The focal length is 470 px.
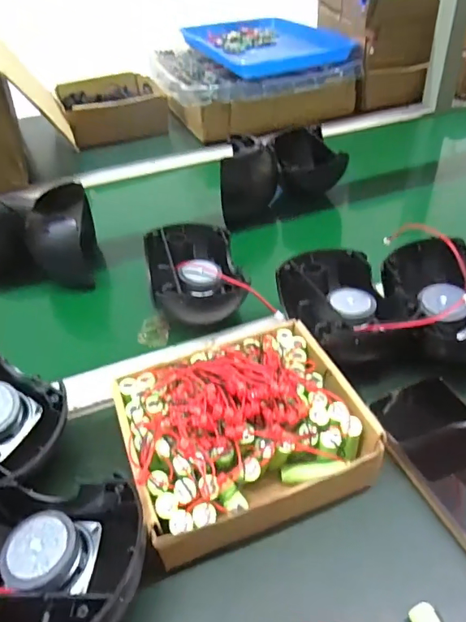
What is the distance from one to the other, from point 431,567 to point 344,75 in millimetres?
811

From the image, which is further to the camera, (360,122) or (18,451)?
(360,122)

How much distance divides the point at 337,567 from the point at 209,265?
28.6 centimetres

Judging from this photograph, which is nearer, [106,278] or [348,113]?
[106,278]

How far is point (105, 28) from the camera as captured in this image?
1.386 meters

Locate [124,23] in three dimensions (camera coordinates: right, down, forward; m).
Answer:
(-0.319, -0.846, 1.396)

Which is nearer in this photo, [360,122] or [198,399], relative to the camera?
[198,399]

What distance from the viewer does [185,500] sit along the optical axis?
0.978 ft

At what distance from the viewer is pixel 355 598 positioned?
0.299m

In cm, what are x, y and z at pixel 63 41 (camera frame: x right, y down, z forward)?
(-48.6, -77.2, 136.2)

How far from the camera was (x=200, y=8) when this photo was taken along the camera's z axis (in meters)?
1.412

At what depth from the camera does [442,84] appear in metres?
0.876

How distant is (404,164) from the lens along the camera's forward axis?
37.76 inches

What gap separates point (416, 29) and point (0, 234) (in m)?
0.768

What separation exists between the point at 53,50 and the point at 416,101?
1.036m

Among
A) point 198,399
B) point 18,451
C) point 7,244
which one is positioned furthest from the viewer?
point 7,244

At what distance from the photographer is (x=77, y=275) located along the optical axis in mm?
514

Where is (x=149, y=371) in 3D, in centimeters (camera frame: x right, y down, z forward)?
(-6.6, 4.8, 37.6)

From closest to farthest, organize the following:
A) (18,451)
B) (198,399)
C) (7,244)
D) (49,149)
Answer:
(198,399), (18,451), (7,244), (49,149)

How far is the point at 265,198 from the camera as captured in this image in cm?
62.2

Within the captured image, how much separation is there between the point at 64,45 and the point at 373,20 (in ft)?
3.116

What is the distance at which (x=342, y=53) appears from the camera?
0.857 meters
